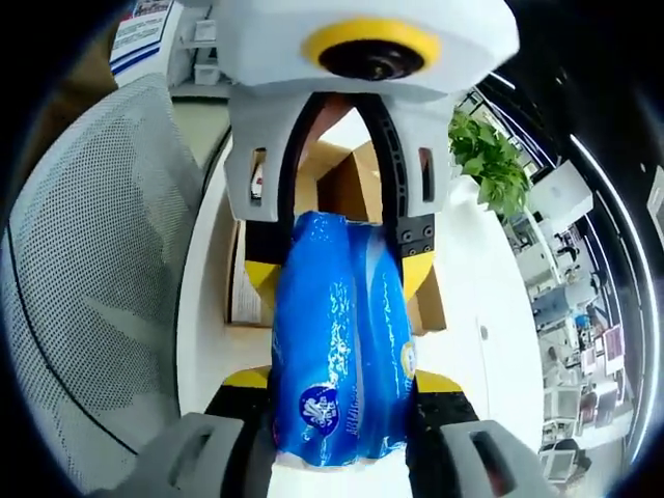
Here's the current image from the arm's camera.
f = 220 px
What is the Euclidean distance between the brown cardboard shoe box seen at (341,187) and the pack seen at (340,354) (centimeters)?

Close to 30.3 cm.

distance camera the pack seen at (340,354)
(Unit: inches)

3.1 in or so.

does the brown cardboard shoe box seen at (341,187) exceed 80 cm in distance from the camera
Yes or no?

No.

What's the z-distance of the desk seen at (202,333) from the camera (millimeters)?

Close to 202 mm.

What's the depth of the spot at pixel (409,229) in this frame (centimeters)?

Close to 10.3 cm.

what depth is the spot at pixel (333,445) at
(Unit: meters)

Around 0.063 m.

